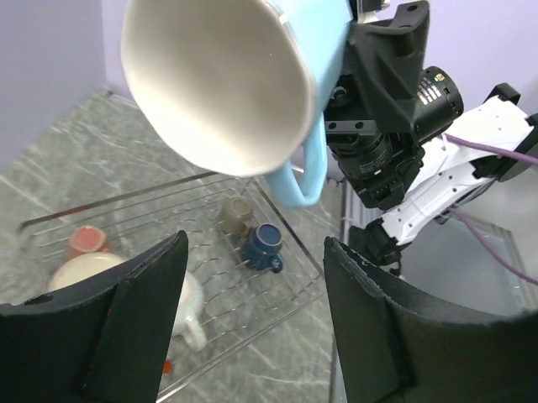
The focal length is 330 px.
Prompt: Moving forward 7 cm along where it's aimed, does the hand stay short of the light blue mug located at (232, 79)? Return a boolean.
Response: false

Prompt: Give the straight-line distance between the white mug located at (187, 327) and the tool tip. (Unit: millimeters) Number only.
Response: 374

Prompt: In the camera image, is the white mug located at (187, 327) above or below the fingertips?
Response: below

